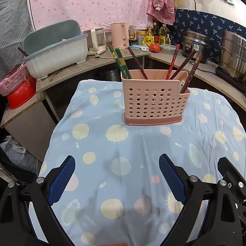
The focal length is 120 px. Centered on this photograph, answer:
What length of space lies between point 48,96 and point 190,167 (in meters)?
0.727

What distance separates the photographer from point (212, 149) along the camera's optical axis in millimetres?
264

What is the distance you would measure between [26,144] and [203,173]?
97.6 cm

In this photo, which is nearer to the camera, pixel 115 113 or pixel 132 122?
pixel 132 122

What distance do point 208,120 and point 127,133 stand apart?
298mm

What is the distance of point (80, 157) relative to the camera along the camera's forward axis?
0.911ft

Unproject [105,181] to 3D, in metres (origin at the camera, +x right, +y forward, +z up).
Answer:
(-0.039, 0.239, -0.131)

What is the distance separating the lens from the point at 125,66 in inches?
8.44

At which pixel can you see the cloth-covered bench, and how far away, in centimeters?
(135, 151), 28.9 centimeters

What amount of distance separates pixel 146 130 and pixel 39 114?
0.626 metres

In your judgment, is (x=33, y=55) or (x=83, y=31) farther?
(x=83, y=31)

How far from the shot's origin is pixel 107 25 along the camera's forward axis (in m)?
0.758

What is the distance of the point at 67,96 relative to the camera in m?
0.831

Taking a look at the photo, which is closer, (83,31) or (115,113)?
(115,113)

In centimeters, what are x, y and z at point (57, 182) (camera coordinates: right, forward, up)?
(-4.5, 6.5, -4.2)

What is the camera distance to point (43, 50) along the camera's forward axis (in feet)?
1.360

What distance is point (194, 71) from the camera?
10.40 inches

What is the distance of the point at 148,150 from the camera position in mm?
288
